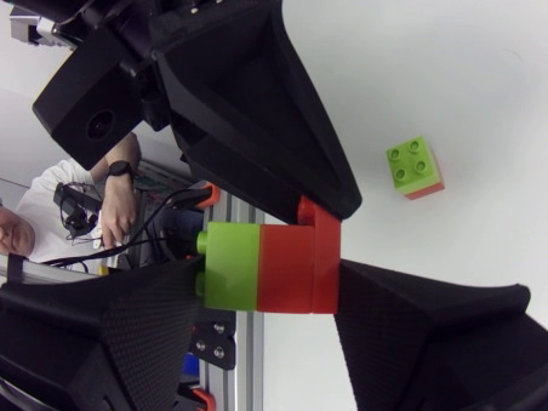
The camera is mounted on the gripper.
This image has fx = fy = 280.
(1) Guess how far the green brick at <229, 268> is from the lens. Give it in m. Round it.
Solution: 0.11 metres
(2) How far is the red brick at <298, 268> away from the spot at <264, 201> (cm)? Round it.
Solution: 4 centimetres
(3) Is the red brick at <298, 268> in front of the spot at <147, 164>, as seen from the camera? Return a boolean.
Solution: true
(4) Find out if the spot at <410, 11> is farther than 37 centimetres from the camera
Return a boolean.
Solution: false
